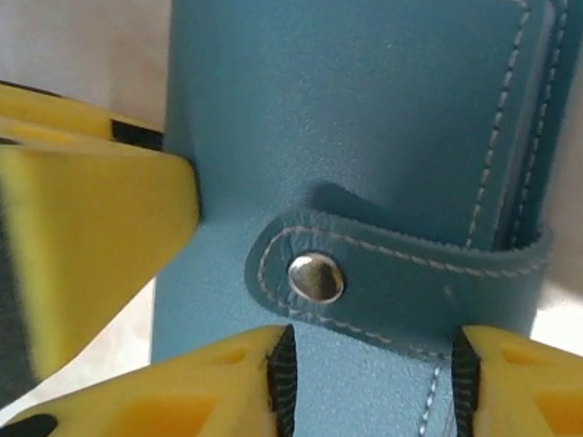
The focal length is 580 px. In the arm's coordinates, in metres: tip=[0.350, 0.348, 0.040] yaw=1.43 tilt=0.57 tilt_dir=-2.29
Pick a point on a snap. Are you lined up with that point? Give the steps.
Snap: pixel (317, 277)
Spot straight below the gripper: (395, 333)
Offset right in the image ≈ -0.014 m
Offset up in the image ≈ 0.009 m
Image right, in the arm's axes = (cos(yaw), sin(yaw)) = (cos(1.43), sin(1.43)) = (0.140, 0.990)
Image up, in the arm's axes = (-sin(yaw), cos(yaw)) = (-0.990, 0.140)
Move = offset right · image right + offset up · image up = -0.014 · (0.140, 0.990) + 0.009 · (-0.990, 0.140) = (-0.011, -0.013) m
Goal = tip + move = (0.350, 0.348) + (-0.011, -0.013) = (0.339, 0.335) m
Length of the move = √((-0.011)² + (-0.013)²) = 0.017 m
Lined up (within 0.02 m)? 0.017 < 0.02, so yes
